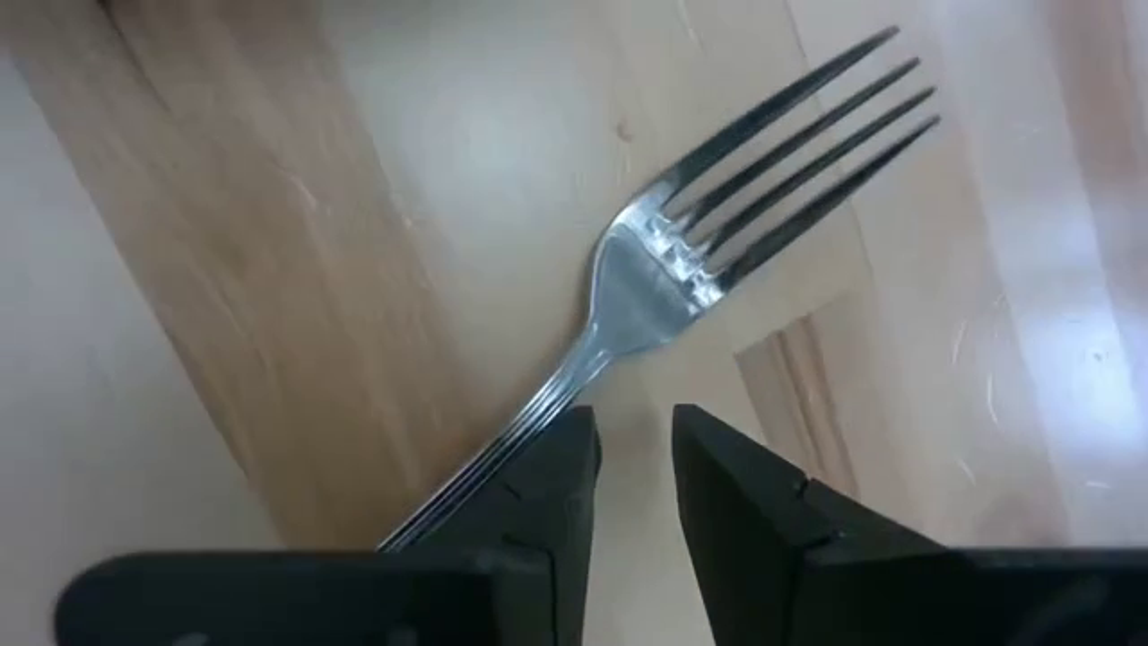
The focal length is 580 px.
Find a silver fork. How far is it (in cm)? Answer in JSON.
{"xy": [655, 288], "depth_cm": 11.4}
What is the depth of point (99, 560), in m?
0.084
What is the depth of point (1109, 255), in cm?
17.0
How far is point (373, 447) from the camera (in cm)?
9.7
